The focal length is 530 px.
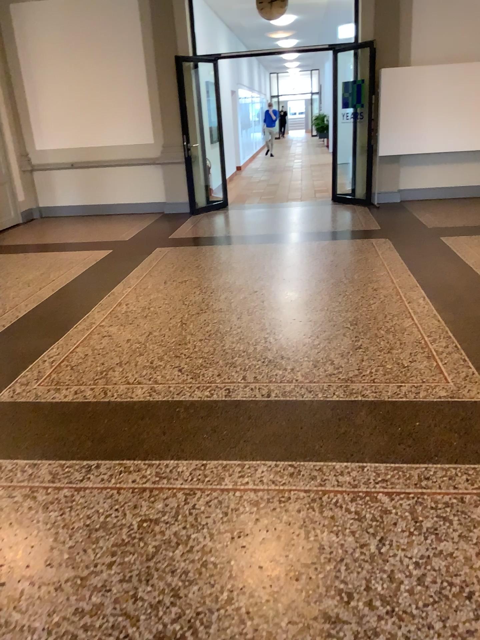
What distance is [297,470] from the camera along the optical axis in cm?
227

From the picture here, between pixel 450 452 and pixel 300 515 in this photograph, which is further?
pixel 450 452

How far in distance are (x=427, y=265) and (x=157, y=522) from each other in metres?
3.69

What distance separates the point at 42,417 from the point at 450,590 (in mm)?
2078

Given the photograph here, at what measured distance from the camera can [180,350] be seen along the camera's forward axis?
3531mm

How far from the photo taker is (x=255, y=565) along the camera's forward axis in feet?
5.94

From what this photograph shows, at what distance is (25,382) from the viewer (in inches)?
127

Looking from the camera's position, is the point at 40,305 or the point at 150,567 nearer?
the point at 150,567

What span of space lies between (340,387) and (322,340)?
2.16 ft

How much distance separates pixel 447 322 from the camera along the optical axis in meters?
3.66

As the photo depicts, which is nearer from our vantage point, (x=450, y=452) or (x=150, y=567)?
(x=150, y=567)

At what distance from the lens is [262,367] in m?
3.21

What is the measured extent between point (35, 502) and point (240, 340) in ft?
5.84

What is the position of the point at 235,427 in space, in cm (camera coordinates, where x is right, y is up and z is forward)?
(-2, -56, 260)

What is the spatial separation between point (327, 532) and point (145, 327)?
7.81 ft

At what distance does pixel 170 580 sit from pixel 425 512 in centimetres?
96

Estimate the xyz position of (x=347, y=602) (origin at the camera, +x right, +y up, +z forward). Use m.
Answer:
(0.34, -0.90, 1.65)

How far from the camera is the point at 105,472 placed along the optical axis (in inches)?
91.6

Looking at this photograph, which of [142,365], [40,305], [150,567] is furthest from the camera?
[40,305]

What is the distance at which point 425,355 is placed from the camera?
3225 mm

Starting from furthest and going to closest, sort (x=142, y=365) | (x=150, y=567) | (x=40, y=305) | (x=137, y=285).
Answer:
(x=137, y=285) → (x=40, y=305) → (x=142, y=365) → (x=150, y=567)

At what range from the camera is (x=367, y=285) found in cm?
450

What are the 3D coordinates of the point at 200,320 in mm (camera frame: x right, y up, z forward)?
(-295, -53, 4031)
